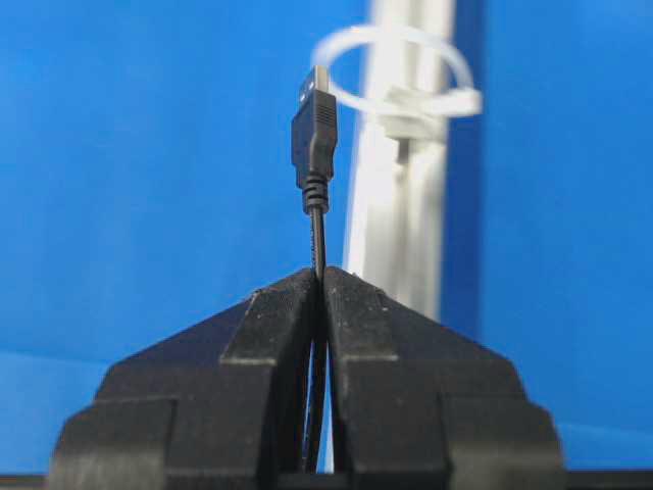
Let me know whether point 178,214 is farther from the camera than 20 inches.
No
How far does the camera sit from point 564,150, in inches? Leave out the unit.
10.9
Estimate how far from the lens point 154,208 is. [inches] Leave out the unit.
10.1
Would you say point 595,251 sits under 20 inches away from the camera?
Yes
